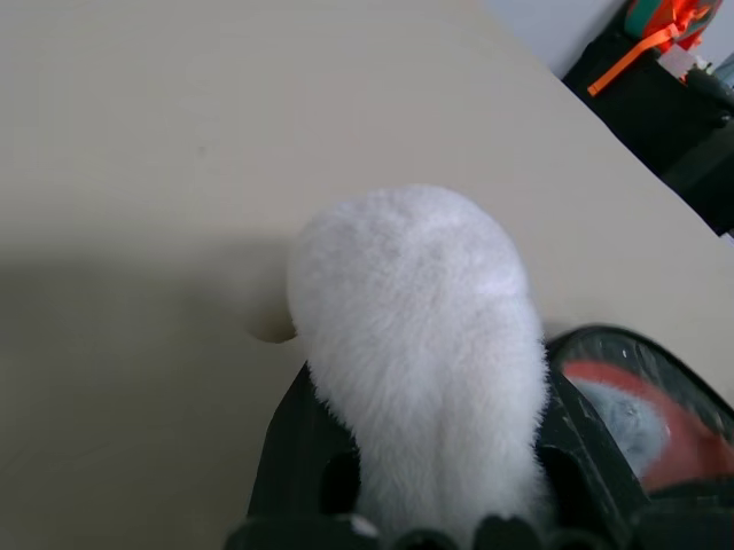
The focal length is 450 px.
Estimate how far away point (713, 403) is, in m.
0.210
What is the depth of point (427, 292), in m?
0.065
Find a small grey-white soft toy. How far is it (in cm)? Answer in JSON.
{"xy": [414, 314], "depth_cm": 6.3}
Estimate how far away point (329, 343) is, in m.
0.066
